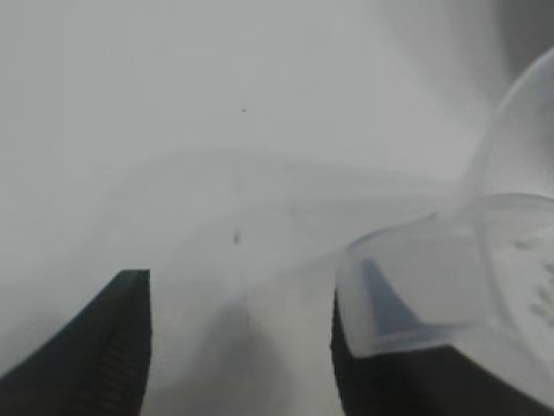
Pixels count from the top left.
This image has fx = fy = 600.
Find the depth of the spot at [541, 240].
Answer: 17.6 cm, roughly.
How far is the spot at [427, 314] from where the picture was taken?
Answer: Depth: 17.3 cm.
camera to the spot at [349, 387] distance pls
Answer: The camera is 11.5 cm from the spot at [349, 387].
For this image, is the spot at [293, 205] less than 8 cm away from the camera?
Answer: No.
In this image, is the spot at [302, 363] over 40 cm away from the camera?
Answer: No.
